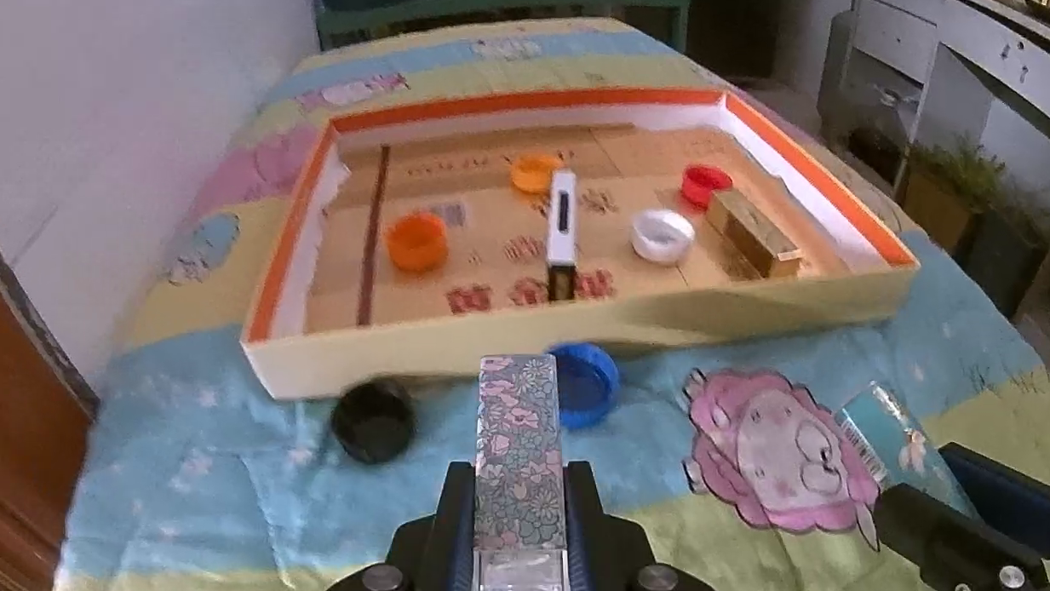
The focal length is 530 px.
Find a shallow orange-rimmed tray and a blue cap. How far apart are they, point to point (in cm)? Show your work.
Shallow orange-rimmed tray: at (826, 292), depth ≈ 19.8 cm
Blue cap: at (587, 385), depth ≈ 19.2 cm
Offset in the image plane ≈ 11.3 cm
Depth offset = 19.8 - 19.2 = 0.6 cm
Straight-line distance = √(offset in the image plane² + depth offset²) = √(11.3² + 0.6²) = 11.3 cm
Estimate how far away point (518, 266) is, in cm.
24.8
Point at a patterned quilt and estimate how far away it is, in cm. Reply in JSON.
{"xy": [204, 454], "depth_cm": 17.7}
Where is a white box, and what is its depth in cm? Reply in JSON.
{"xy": [562, 224], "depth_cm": 22.8}
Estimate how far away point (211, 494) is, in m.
0.165
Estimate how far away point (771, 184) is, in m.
0.302
